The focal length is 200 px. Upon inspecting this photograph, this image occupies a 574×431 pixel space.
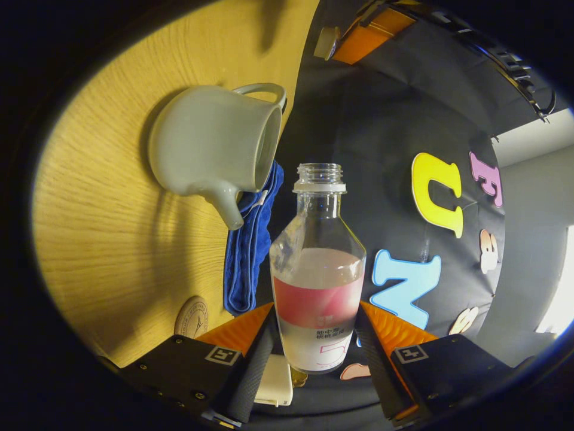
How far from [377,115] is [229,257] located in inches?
23.27

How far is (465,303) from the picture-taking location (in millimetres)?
472

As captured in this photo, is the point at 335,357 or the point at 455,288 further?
the point at 455,288

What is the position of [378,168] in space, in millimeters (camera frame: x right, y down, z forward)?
(273, -166, 525)

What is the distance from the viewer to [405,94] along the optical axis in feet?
1.375

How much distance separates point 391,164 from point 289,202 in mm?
349

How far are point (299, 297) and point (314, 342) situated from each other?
47 millimetres

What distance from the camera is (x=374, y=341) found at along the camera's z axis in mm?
74

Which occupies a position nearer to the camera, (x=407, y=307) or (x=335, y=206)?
(x=335, y=206)

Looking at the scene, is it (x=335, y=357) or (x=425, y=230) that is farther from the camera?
(x=425, y=230)

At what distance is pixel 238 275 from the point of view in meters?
0.175

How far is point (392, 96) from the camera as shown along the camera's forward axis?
43.2cm

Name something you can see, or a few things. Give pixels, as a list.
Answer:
- coaster [191,317]

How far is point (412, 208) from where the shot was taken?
50.8 centimetres

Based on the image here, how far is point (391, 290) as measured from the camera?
18.04 inches

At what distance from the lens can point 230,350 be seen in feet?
0.217

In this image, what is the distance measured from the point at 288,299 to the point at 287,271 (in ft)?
0.064

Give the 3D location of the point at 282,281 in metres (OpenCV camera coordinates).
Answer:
(-0.003, 0.040, 0.099)
